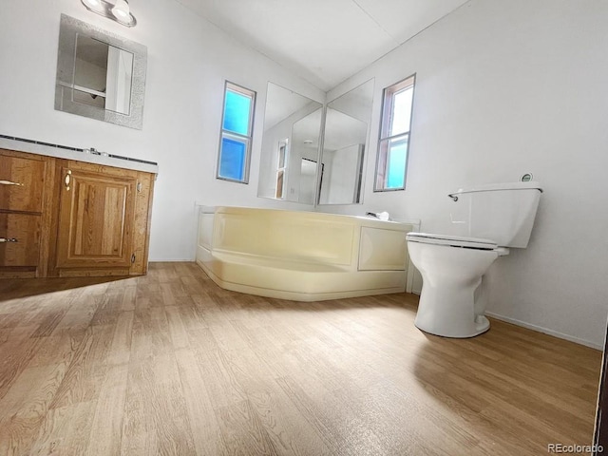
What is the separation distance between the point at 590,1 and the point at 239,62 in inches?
104

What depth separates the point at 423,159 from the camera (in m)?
2.11

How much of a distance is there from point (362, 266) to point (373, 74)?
210cm

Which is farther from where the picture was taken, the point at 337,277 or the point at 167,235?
the point at 167,235

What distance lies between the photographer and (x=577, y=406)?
29.9 inches

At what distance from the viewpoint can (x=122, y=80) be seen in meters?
2.12

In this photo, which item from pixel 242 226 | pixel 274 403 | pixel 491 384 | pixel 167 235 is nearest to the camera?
pixel 274 403

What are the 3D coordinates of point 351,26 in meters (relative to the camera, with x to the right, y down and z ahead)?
(0.42, -1.82, 2.27)

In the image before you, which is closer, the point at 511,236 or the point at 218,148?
the point at 511,236

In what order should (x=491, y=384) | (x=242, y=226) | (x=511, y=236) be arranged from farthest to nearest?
1. (x=242, y=226)
2. (x=511, y=236)
3. (x=491, y=384)

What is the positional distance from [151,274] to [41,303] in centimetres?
74

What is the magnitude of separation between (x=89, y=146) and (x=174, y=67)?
1.03 meters

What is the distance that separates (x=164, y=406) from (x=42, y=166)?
5.77 feet

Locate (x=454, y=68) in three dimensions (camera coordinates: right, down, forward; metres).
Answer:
(1.16, -1.22, 1.93)

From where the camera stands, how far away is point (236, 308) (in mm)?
1372

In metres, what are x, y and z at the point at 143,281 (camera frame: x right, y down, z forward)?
(-1.09, 0.37, 1.71)

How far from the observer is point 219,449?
521mm

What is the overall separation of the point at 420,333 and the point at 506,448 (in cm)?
66

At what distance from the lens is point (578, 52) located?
1352 mm

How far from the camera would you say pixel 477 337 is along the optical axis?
4.12 feet

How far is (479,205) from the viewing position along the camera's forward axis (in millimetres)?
1530

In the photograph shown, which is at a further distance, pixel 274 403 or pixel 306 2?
pixel 306 2

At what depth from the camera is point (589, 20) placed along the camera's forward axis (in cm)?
133
